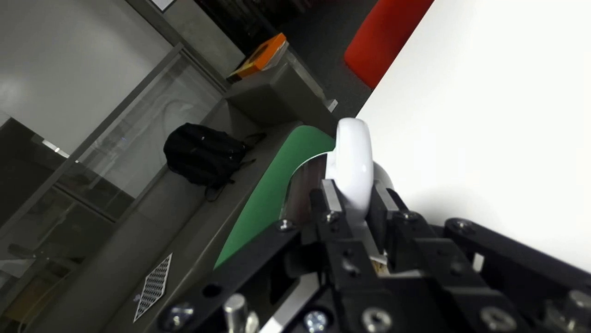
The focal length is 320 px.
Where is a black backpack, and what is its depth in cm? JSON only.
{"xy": [204, 153], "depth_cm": 182.7}
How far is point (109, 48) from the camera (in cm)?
227.6
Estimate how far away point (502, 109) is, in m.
0.395
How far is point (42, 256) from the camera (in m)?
2.022
